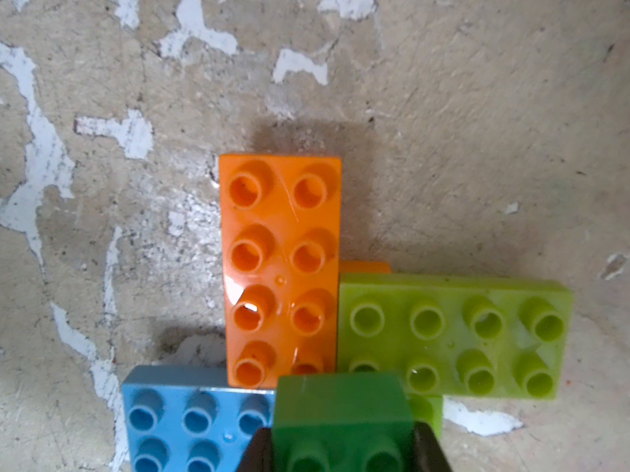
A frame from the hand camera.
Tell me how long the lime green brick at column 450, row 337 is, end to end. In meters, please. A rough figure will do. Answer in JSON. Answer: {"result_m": 0.06}
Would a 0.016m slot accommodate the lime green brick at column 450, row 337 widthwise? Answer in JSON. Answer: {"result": false}
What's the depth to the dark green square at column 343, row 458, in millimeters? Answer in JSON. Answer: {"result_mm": 88}
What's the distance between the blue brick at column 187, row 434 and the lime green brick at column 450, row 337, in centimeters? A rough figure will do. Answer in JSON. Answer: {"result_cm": 8}
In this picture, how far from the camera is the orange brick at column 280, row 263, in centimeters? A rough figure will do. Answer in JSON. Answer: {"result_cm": 11}
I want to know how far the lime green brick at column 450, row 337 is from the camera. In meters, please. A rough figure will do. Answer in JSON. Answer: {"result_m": 0.11}
